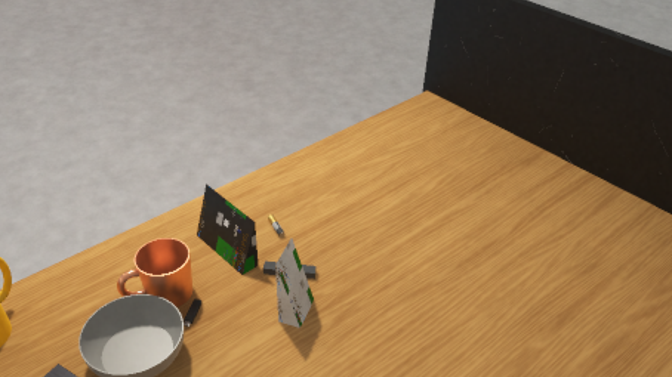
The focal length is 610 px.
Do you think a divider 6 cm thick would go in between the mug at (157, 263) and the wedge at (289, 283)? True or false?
true
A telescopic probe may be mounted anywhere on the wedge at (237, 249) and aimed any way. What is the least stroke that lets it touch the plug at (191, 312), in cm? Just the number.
7
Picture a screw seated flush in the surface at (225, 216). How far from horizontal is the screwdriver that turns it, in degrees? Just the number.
19
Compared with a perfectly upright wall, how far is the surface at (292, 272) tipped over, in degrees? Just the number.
16
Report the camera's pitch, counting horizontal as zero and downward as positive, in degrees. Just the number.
38
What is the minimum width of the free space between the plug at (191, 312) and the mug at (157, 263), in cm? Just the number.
1
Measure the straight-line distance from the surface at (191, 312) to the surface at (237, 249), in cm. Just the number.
11
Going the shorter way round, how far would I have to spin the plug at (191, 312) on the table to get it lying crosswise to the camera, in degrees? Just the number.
79
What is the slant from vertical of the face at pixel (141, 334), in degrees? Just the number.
90
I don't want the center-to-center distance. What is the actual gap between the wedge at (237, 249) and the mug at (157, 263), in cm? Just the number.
6
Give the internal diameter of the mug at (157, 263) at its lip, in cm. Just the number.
7
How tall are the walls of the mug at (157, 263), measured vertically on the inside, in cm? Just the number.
6
